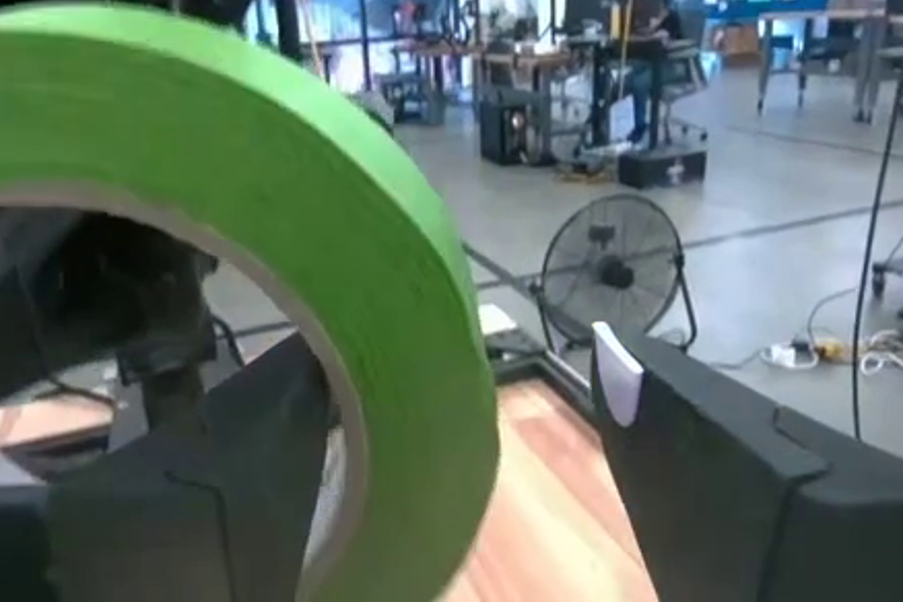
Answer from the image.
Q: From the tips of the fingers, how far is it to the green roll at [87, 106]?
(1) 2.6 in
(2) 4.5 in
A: (1)
